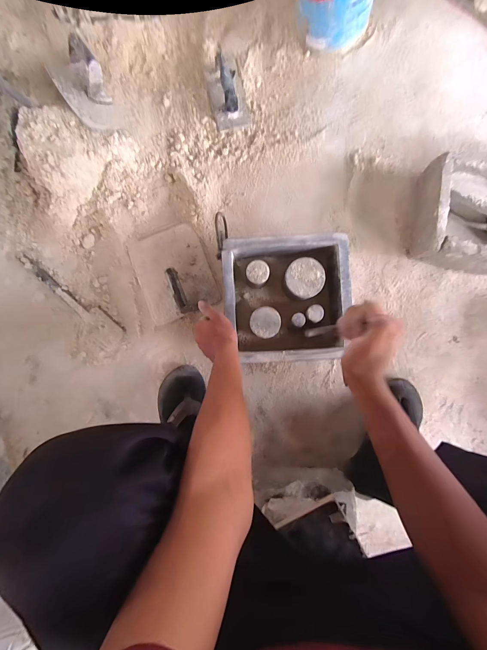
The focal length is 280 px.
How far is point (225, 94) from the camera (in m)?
0.630
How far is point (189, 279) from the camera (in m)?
0.615
